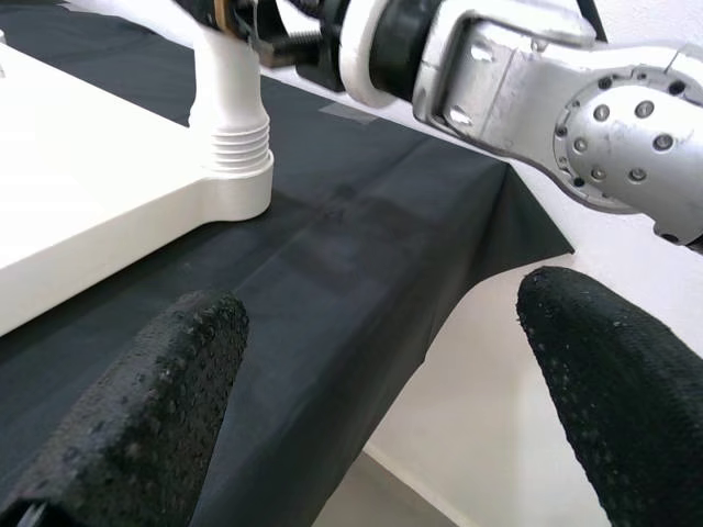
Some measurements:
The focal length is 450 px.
<question>Taking the spot at pixel (125, 497) as the reference, how far behind it is the spot at pixel (364, 210) in depth?
A) 509 mm
B) 287 mm</question>
<answer>B</answer>
<question>Measure the spot at pixel (310, 291) to the spot at pixel (328, 335), straight line.
A) 34 mm
B) 21 mm</question>
<answer>A</answer>
<question>Check if the spot at pixel (289, 352) is closer to camera than the spot at pixel (446, 496).
A) Yes
B) No</question>
<answer>A</answer>
<question>Camera distance of the spot at pixel (328, 335)?
A) 110 mm
B) 1099 mm
C) 237 mm
D) 510 mm</question>
<answer>C</answer>
